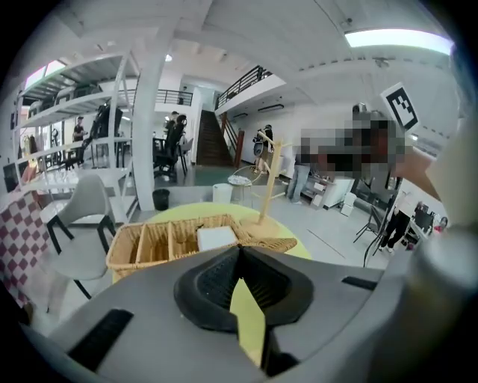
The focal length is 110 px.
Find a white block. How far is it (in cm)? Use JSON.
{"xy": [216, 238], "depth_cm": 27.2}
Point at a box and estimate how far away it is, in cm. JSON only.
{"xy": [149, 244], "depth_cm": 23.0}
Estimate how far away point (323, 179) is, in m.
2.26
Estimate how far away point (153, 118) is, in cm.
115.4
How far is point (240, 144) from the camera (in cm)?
373.1
